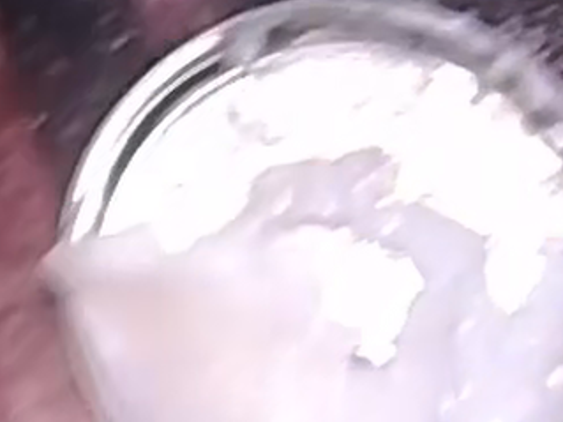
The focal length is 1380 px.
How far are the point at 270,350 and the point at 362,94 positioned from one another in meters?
0.08

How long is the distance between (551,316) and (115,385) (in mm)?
102

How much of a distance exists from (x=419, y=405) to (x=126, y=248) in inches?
2.94

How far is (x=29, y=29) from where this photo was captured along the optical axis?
0.35m

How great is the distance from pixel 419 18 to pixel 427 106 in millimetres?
22

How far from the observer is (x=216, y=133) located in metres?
0.34

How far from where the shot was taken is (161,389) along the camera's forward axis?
0.30 meters

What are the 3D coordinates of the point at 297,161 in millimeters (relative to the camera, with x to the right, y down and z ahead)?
(4, -12, 337)

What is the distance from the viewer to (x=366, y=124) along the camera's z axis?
342 mm

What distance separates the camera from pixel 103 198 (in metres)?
0.33

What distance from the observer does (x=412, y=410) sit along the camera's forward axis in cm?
31.1

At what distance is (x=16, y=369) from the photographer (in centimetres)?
32.1

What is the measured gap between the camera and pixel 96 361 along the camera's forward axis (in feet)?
1.01

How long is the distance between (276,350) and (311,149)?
0.196ft

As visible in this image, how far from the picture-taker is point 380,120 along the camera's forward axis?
342 millimetres

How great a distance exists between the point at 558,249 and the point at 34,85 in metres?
0.13

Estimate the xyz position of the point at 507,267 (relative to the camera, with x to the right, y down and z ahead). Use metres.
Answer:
(0.054, 0.013, 0.331)

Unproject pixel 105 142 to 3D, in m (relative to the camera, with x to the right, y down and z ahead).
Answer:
(-0.042, -0.016, 0.328)
